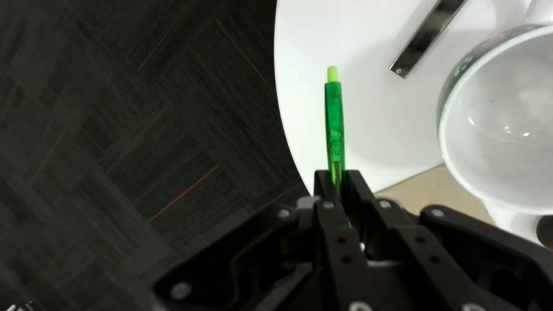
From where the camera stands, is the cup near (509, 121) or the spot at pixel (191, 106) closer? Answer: cup near (509, 121)
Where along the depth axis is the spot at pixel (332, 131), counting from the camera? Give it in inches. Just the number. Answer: 6.7
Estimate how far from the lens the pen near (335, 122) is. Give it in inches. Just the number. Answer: 6.7
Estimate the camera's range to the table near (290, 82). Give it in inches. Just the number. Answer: 12.6
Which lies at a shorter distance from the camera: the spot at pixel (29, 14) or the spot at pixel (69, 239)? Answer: spot at pixel (29, 14)
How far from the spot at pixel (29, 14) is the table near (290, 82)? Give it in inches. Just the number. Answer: 60.3
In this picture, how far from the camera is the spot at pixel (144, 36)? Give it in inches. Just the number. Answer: 46.5
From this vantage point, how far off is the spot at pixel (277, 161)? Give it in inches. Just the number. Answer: 47.3
